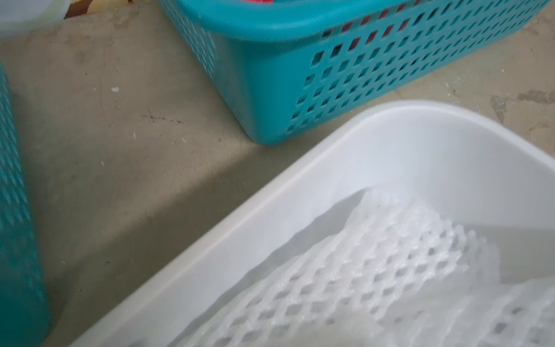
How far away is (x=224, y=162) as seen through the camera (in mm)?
198

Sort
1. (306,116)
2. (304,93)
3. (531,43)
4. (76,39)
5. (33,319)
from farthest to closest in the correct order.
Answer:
(531,43), (76,39), (306,116), (304,93), (33,319)

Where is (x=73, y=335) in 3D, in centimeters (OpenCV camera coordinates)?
(-9.7, 7.2, 13.8)

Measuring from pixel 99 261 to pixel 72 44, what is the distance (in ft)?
0.604

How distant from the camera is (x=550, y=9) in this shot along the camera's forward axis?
32.9 centimetres

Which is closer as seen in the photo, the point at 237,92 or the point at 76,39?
the point at 237,92

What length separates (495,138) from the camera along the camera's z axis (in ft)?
0.440

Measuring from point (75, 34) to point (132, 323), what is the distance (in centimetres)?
26.0

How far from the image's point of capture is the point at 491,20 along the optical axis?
0.224 m

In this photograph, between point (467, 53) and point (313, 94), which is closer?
point (313, 94)

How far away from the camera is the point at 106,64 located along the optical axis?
24.1cm

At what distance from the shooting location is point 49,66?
23.7 cm

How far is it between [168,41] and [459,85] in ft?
0.790

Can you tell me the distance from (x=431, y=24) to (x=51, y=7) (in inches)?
12.85

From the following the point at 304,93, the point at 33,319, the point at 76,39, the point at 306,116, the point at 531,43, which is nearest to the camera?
the point at 33,319

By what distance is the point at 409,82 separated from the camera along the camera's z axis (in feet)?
0.824

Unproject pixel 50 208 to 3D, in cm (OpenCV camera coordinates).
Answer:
(-13.2, 1.9, 17.2)

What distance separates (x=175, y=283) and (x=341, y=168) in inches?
3.29

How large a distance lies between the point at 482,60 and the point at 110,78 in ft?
1.007

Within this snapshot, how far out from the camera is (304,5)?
4.07 inches

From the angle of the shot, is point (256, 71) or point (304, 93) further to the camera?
point (304, 93)

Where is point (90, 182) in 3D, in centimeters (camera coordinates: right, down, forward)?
(-11.5, 0.5, 18.4)

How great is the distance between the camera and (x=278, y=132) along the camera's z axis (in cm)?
18.8
